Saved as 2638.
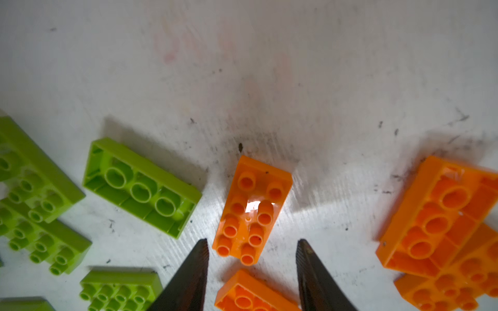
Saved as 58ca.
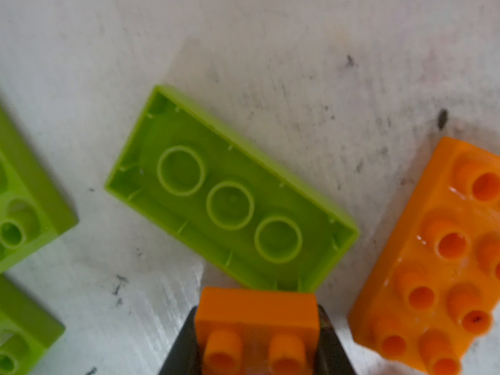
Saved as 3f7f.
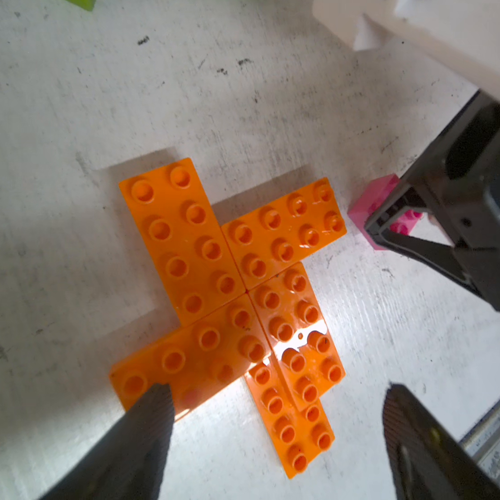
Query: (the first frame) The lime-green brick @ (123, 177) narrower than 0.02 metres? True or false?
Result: False
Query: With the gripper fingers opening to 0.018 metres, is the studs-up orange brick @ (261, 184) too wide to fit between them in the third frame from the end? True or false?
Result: True
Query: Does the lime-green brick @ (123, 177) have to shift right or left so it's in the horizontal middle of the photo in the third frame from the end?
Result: Right
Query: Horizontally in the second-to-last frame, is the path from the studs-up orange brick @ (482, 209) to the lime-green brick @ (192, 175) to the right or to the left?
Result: Left
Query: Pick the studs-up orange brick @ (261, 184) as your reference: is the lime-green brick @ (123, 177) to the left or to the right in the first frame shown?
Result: Left
